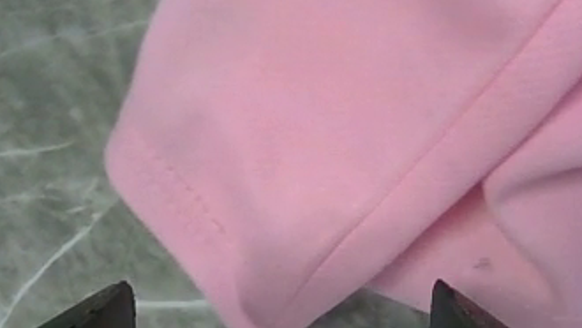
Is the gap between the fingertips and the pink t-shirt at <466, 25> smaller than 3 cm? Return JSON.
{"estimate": false}
